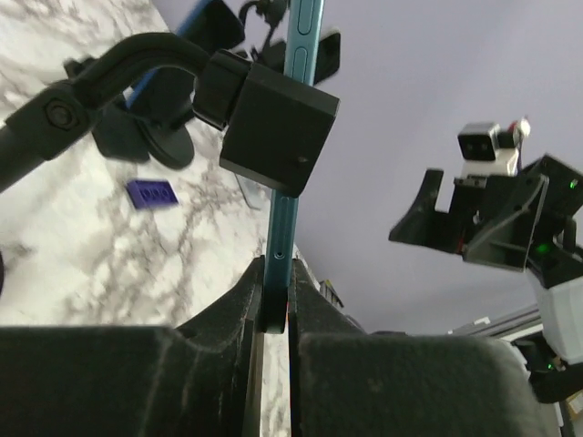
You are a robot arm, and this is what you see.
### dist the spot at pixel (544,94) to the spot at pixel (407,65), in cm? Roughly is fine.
27 cm

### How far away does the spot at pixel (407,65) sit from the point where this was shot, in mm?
712 mm

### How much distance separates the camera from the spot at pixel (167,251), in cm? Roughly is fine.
39 cm

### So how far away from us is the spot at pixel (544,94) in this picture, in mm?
689 mm

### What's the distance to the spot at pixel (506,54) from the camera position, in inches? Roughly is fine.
27 in

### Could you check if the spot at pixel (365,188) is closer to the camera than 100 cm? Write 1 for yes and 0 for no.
1

